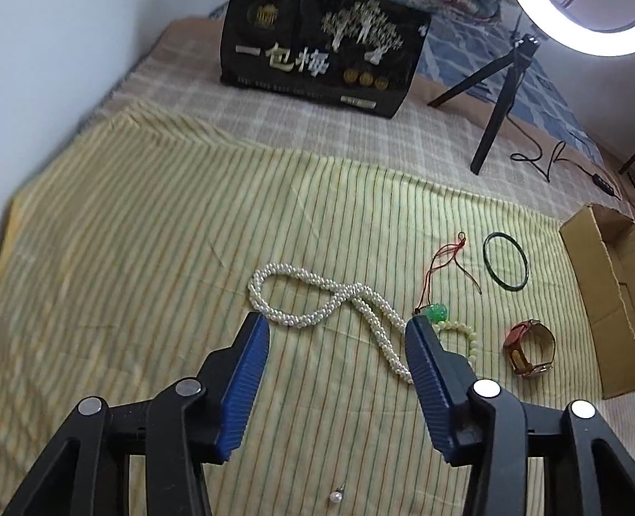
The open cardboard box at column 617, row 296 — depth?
About 280 millimetres

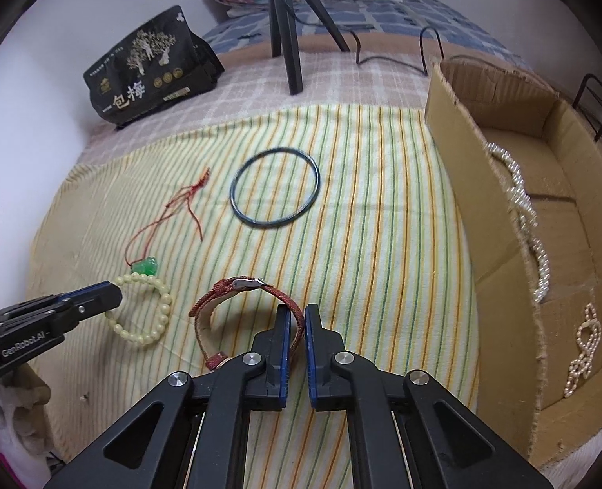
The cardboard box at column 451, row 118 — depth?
About 113 millimetres

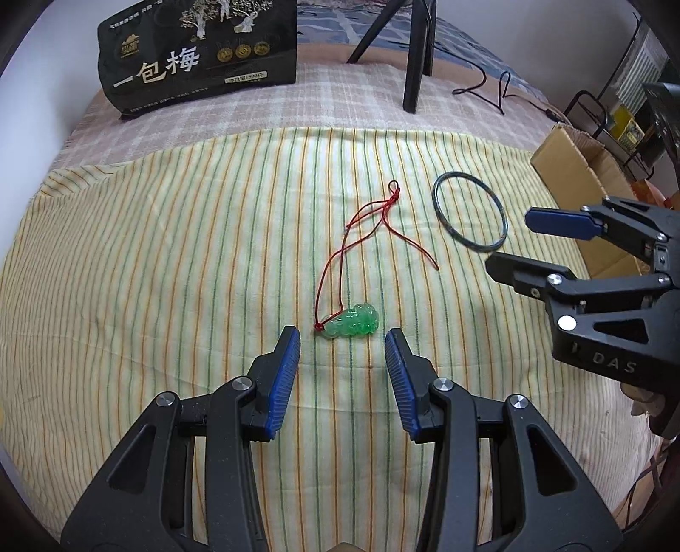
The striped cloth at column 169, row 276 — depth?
About 132 millimetres

